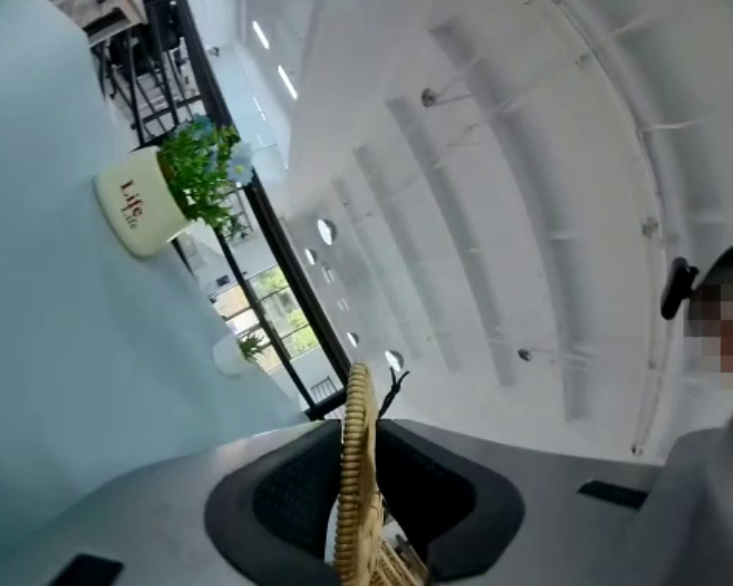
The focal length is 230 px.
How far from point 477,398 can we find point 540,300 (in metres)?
2.512

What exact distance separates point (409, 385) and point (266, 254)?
18.644 ft

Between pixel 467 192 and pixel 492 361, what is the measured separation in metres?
2.988

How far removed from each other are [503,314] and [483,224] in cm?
142.7

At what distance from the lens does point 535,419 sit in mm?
3123

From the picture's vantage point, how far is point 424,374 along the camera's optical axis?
564.4cm

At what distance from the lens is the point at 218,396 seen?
260 mm

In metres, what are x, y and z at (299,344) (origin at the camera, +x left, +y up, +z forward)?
(2.056, -1.560, 6.895)

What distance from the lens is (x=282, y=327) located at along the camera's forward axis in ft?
22.246

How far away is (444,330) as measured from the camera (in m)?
4.941

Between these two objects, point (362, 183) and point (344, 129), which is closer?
point (344, 129)

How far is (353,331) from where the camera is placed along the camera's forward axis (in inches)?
278.14

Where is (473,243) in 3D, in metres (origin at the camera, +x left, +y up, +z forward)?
(-1.629, 0.760, 3.386)

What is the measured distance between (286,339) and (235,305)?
186.5cm

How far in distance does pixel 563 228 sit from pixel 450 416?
3812 millimetres

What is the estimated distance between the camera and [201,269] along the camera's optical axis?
19.680ft

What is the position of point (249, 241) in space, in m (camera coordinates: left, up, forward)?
(3.602, 1.618, 6.748)

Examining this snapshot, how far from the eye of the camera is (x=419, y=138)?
3.225m

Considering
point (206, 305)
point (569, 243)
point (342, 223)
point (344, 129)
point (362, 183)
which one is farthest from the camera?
point (342, 223)

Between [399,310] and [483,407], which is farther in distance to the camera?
[399,310]

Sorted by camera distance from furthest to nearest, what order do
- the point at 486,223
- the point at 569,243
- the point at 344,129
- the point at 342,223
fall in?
1. the point at 342,223
2. the point at 344,129
3. the point at 486,223
4. the point at 569,243

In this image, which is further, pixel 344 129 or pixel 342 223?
pixel 342 223

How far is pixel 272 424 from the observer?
1.310 ft
